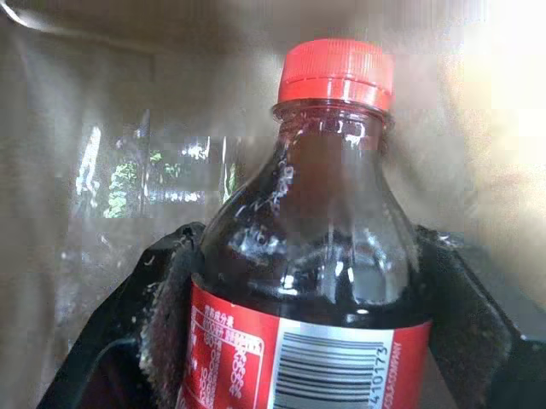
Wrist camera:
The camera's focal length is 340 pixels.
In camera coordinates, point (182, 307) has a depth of 7.4 centimeters.
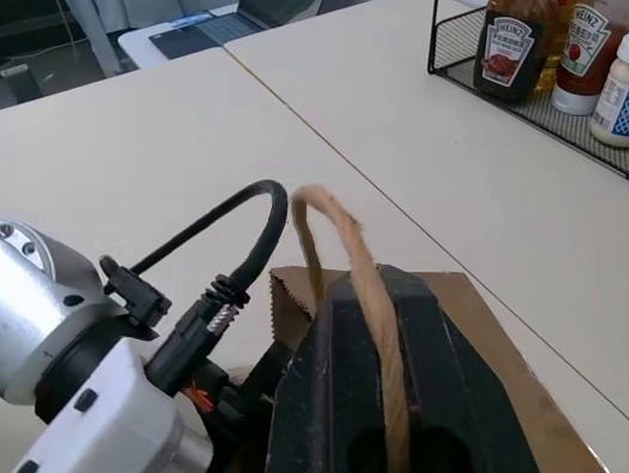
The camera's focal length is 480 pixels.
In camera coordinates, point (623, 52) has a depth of 43.5 centimeters.
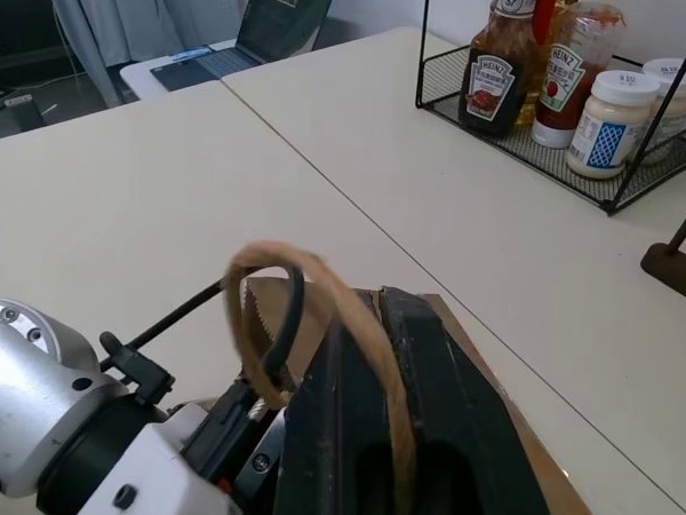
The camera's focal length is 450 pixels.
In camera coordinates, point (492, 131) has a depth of 54.8 centimeters.
